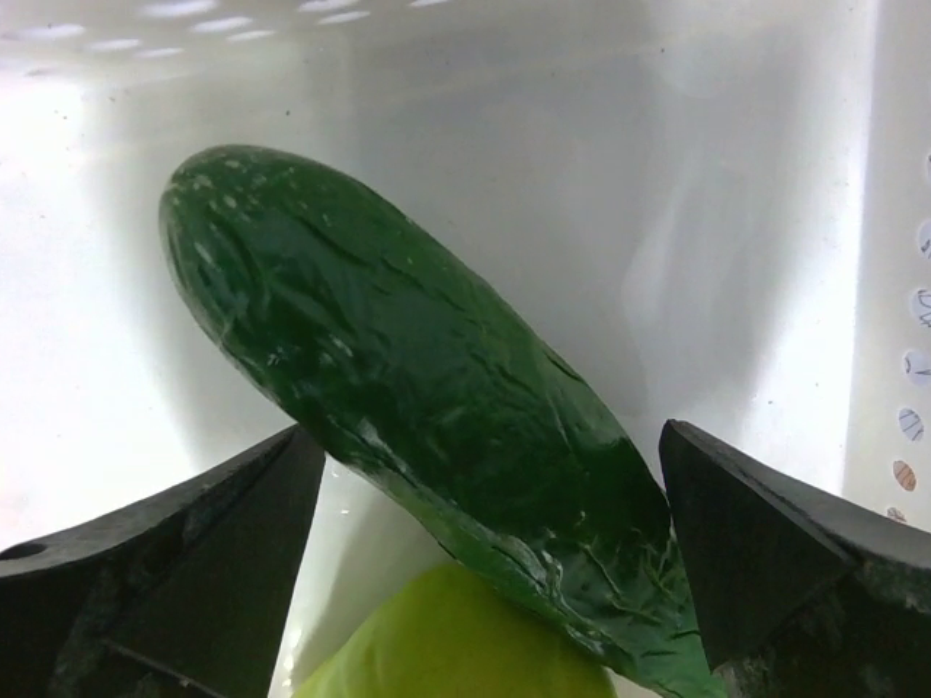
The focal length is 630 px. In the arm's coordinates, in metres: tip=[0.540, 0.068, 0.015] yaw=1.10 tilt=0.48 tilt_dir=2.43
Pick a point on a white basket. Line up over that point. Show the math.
White basket: at (712, 170)
Going straight down, the gripper lands at: (489, 433)
Gap right in the image ≈ 0.048 m
Gap up in the image ≈ 0.059 m
Image right, in the arm's axes = (cos(yaw), sin(yaw)) = (cos(1.10), sin(1.10)) = (0.454, 0.891)
Image up, in the arm's axes = (-sin(yaw), cos(yaw)) = (-0.891, 0.454)
Move = gap right * image right + gap up * image up = 0.048 * (0.454, 0.891) + 0.059 * (-0.891, 0.454) = (-0.031, 0.070) m
Goal = tip + move = (0.540, 0.068) + (-0.031, 0.070) = (0.509, 0.138) m
Distance to move = sqrt((-0.031)^2 + 0.070^2) = 0.077 m
Already lined up (within 0.02 m)? 0.077 >= 0.02, so no
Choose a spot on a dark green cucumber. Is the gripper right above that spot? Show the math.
Dark green cucumber: at (370, 333)
Going straight down, the gripper lands at: (489, 433)
Gap right in the image ≈ -0.024 m
Gap up in the image ≈ 0.040 m
Image right, in the arm's axes = (cos(yaw), sin(yaw)) = (cos(1.10), sin(1.10)) = (0.454, 0.891)
Image up, in the arm's axes = (-sin(yaw), cos(yaw)) = (-0.891, 0.454)
Move = gap right * image right + gap up * image up = -0.024 * (0.454, 0.891) + 0.040 * (-0.891, 0.454) = (-0.047, -0.003) m
Goal = tip + move = (0.540, 0.068) + (-0.047, -0.003) = (0.493, 0.065) m
Distance to move = sqrt((-0.047)^2 + (-0.003)^2) = 0.047 m
Lined up (within 0.02 m)? 0.047 >= 0.02, so no
